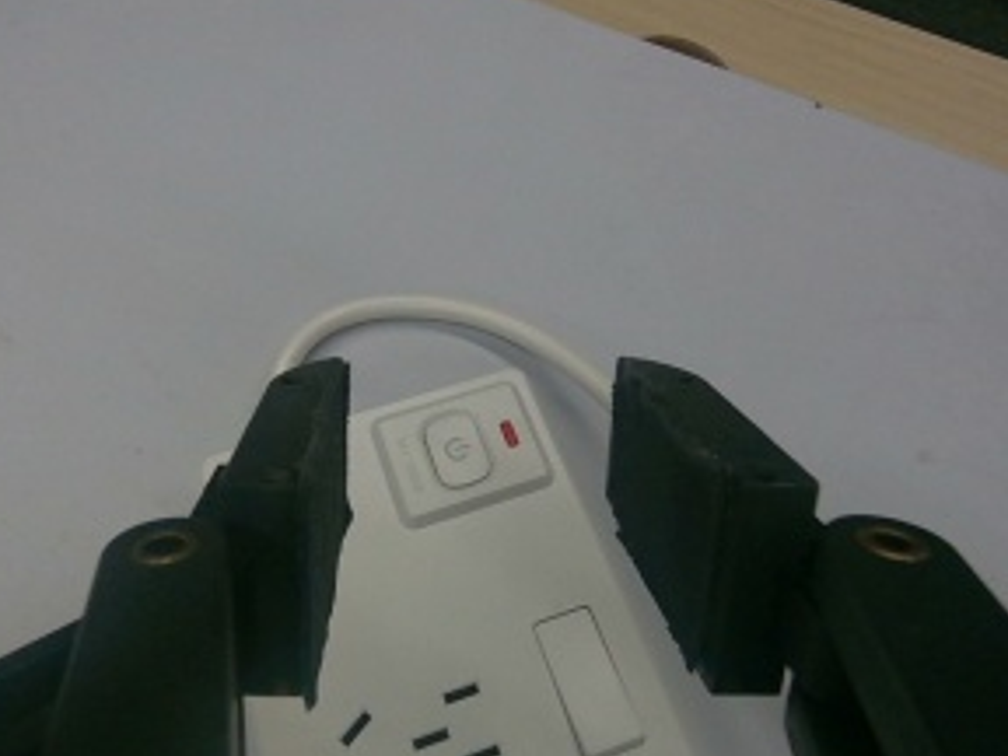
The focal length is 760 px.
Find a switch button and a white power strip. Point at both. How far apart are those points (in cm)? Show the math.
Switch button: pixel (453, 432), depth ≈ 18.4 cm
White power strip: pixel (491, 691), depth ≈ 16.0 cm
Difference in the image plane ≈ 5.3 cm
Depth difference = 18.4 - 16.0 = 2.4 cm
Total distance = √(difference in the image plane² + depth difference²) = √(5.3² + 2.4²) = 5.8 cm
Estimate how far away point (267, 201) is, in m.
0.250
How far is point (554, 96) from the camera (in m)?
0.275
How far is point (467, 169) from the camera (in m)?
0.258
